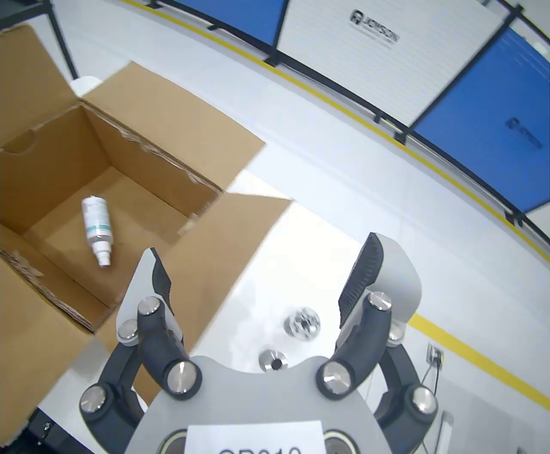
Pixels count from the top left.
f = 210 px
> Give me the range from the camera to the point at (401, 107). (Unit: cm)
189.1 cm
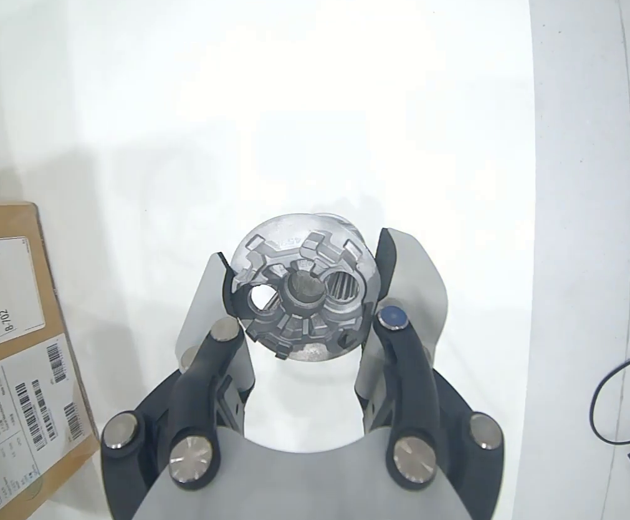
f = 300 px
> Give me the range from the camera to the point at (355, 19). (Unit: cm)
16.0 cm
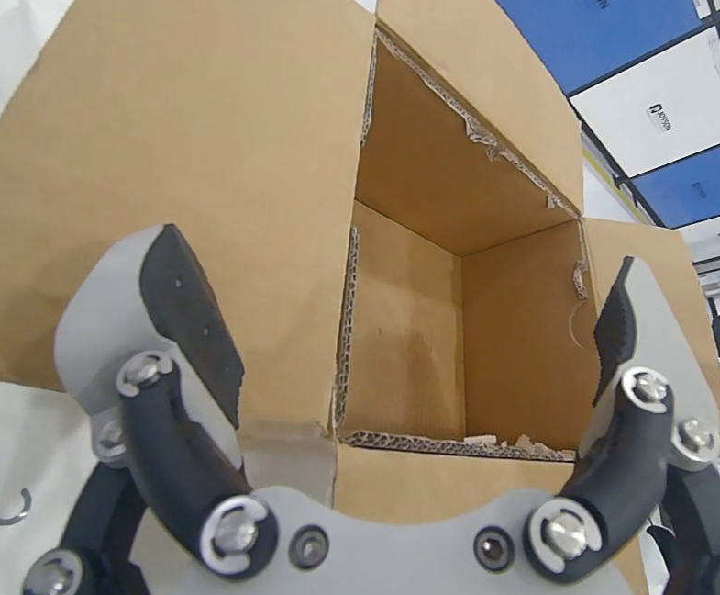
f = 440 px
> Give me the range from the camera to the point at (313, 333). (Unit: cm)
17.5 cm
